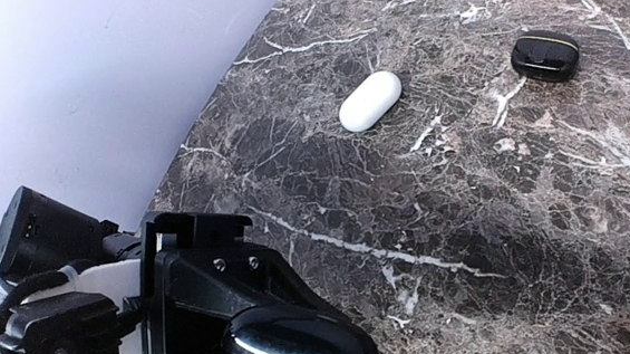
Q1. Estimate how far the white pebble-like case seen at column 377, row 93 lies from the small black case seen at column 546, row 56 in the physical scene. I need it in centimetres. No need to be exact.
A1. It's about 15cm.

